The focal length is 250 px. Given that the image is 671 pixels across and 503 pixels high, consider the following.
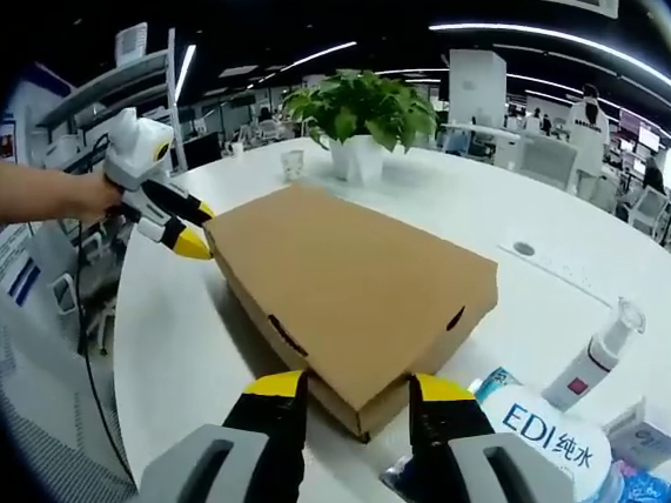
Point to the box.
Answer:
(347, 281)

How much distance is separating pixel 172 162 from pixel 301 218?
2.322 meters

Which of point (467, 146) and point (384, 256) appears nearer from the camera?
point (384, 256)

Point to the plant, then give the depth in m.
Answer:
[359, 111], 0.501 m

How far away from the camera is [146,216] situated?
0.208 m

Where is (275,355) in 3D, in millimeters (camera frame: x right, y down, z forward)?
(-61, 101, 225)

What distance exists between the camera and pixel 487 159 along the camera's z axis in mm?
3481

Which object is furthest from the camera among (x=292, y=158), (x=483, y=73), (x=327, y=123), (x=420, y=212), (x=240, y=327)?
(x=483, y=73)

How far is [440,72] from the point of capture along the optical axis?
13.914 ft

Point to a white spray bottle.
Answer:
[594, 363]

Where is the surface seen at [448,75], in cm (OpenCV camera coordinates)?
(235.8, -393.0, 404.6)

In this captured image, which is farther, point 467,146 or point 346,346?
point 467,146

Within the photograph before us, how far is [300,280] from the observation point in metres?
0.165

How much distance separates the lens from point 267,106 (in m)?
5.484

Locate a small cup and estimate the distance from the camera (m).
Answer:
(292, 166), 0.688 m

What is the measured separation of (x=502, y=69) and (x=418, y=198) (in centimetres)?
552.6

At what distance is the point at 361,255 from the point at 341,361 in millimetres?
89

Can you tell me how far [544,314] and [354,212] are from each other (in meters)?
0.260

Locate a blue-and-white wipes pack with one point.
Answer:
[547,440]

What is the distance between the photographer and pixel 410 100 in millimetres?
498

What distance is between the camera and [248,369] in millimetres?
212

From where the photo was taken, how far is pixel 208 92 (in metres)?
4.875
